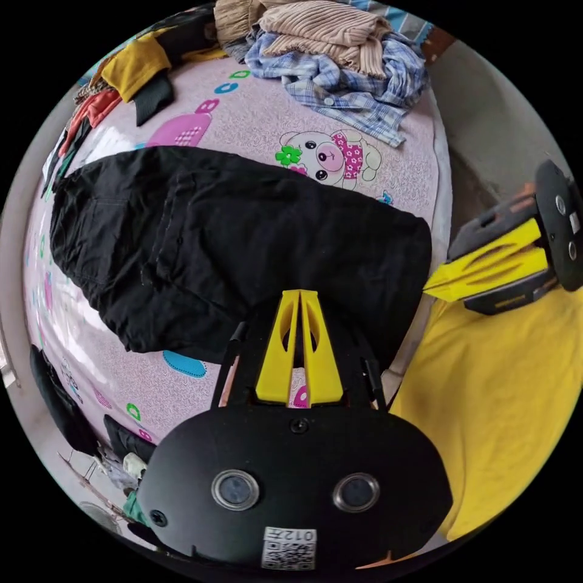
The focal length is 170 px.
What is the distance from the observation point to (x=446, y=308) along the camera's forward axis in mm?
151

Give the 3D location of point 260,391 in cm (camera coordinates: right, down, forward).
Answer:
(-1.3, 3.8, 6.3)

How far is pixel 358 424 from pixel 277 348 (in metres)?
0.050

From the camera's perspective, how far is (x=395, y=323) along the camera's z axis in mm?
164

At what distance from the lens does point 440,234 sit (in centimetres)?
16.6

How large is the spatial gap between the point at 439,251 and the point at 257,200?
0.228 meters

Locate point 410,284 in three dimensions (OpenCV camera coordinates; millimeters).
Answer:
(124, -13, 156)

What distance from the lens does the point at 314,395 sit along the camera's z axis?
0.205 feet

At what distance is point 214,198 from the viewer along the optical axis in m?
0.137

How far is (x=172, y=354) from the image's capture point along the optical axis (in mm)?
175

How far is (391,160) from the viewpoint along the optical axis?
149mm

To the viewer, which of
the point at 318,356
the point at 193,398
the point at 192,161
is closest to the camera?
the point at 318,356

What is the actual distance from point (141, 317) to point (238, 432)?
0.623 feet

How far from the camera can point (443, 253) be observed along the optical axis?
170mm

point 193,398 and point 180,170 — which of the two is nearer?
point 180,170

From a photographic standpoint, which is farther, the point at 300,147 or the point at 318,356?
the point at 300,147

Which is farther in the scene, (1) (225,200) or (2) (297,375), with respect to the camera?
(2) (297,375)

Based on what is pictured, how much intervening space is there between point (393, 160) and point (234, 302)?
249mm

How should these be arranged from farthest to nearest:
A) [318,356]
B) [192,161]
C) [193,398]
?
[193,398] → [192,161] → [318,356]

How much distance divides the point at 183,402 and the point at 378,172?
39.1 cm

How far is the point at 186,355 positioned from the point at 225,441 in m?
0.158

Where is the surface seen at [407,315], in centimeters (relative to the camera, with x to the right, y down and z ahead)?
(12.5, 2.0, 16.3)

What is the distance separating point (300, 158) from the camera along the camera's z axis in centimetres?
15.2
